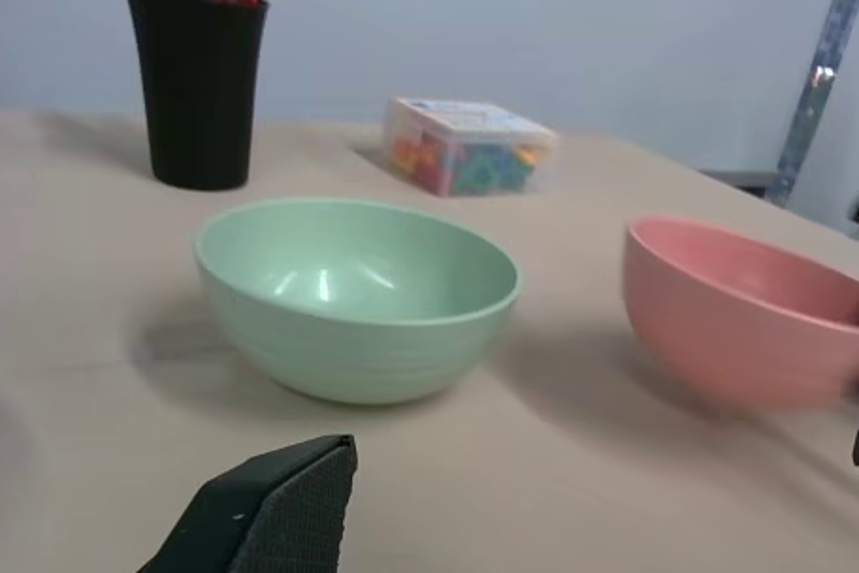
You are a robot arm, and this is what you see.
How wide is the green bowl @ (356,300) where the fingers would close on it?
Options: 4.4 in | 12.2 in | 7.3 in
4.4 in
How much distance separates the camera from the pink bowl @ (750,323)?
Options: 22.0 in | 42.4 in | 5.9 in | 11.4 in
11.4 in
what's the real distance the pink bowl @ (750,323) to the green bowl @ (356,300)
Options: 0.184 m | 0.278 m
0.184 m
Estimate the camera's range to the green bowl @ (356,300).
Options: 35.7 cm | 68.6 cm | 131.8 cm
35.7 cm
